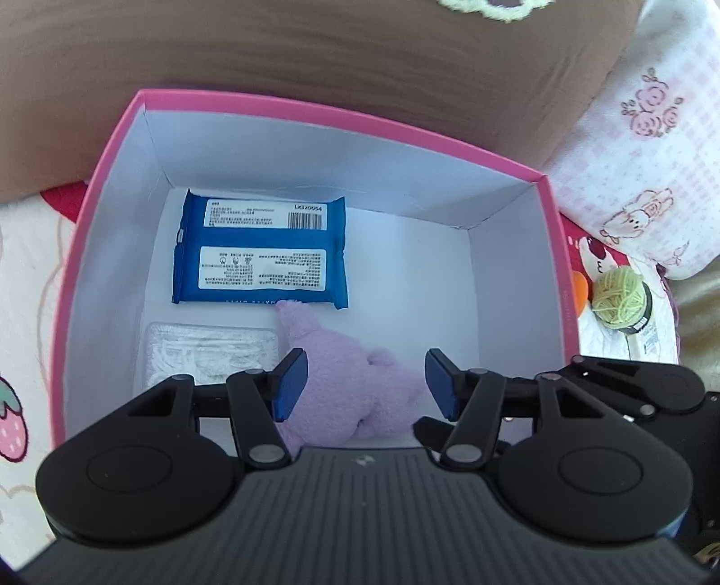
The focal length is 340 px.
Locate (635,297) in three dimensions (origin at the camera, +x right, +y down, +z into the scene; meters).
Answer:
(0.321, 0.024, 0.299)

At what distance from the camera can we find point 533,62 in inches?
7.05

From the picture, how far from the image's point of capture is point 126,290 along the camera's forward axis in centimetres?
17.5

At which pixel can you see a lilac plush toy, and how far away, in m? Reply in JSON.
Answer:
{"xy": [324, 356], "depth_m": 0.206}

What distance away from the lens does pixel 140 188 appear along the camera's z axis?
0.176 meters

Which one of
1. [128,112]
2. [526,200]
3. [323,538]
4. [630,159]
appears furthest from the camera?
[630,159]

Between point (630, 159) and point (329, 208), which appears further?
point (630, 159)

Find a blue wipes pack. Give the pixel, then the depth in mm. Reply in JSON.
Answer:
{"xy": [261, 252], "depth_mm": 226}

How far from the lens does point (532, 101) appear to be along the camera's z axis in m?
0.209

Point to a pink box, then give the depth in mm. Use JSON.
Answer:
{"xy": [314, 110], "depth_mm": 172}

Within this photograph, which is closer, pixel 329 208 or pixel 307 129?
pixel 307 129

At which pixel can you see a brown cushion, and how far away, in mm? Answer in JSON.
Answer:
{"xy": [315, 54], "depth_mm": 168}

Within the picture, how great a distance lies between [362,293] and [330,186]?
0.279ft

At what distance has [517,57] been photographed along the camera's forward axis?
0.578 ft

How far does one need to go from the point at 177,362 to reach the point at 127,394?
0.047m

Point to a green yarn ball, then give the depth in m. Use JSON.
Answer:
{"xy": [619, 295], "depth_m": 0.309}

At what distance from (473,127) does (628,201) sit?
0.287 metres

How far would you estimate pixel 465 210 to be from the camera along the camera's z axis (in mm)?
278

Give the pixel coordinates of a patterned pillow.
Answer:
(644, 135)

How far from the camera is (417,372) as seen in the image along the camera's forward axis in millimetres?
257

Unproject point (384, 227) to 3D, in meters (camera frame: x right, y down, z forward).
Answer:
(0.018, -0.043, 0.285)

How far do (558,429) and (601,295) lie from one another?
1.204 ft

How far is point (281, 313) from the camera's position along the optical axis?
0.709ft
